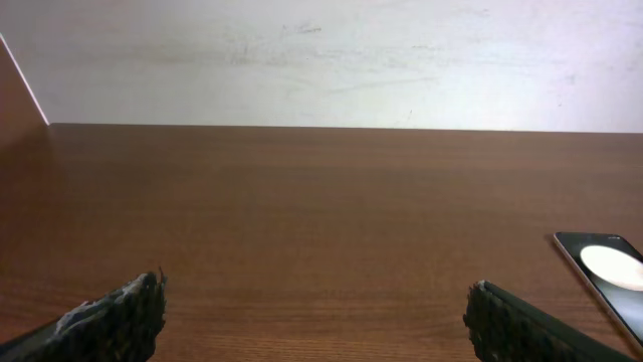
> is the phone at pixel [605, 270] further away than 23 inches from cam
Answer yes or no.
no
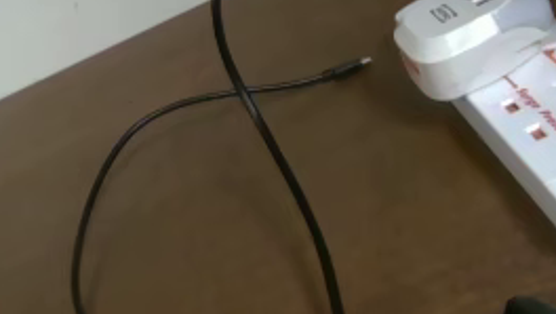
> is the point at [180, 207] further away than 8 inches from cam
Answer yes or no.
yes
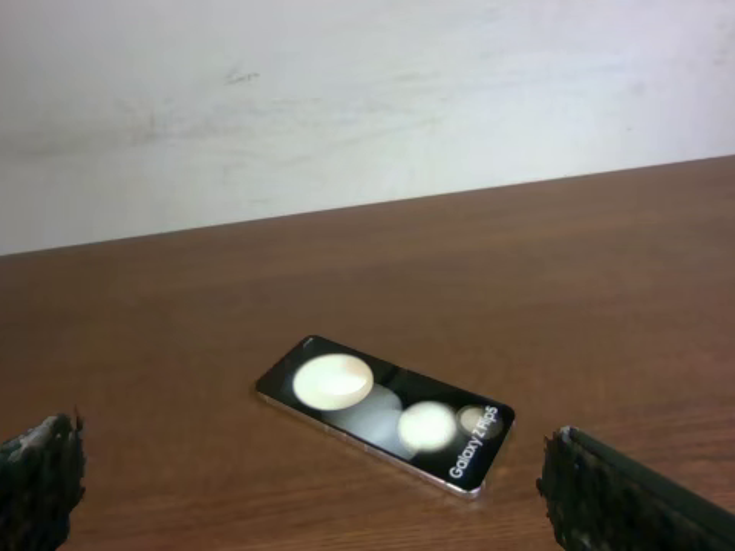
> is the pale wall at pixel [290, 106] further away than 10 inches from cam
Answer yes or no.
yes
